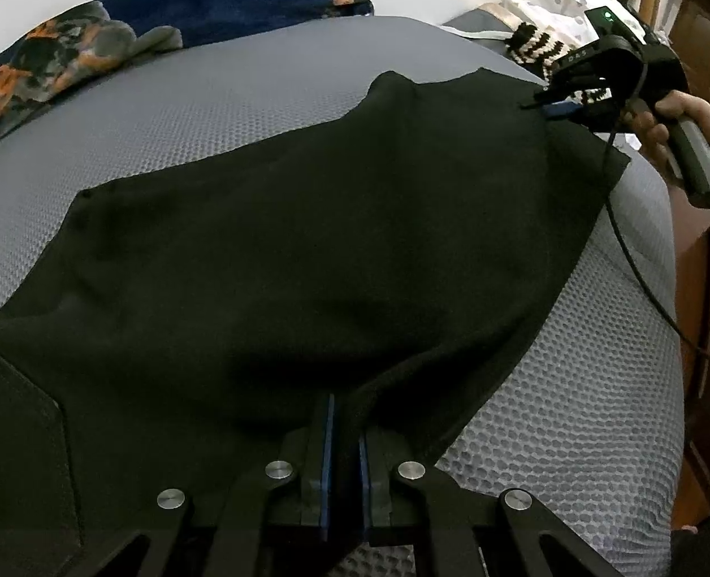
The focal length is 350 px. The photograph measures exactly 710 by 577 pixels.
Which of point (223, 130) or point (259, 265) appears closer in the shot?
point (259, 265)

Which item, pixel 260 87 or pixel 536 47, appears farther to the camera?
pixel 536 47

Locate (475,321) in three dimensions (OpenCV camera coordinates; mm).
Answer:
(57, 15, 158)

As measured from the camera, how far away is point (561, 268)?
19.1cm

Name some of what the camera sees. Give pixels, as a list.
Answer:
- blue floral blanket (57, 59)
- wooden door (707, 30)
- grey mesh mattress (170, 126)

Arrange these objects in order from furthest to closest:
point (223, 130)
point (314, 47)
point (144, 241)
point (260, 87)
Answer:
point (314, 47), point (260, 87), point (223, 130), point (144, 241)

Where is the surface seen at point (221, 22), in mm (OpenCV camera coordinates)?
(-178, -377, 355)

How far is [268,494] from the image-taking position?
0.065 meters

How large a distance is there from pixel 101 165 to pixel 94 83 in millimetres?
250

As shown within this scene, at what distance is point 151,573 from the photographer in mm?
38

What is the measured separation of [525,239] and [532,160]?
3.85 inches

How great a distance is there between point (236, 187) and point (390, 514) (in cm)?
18.5

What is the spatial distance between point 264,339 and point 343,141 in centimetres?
14.8

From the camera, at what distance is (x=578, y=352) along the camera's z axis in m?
0.158

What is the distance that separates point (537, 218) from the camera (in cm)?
20.9

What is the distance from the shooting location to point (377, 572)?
97mm

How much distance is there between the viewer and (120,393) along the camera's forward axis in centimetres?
12.0

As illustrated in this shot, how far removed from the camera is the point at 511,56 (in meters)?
0.650
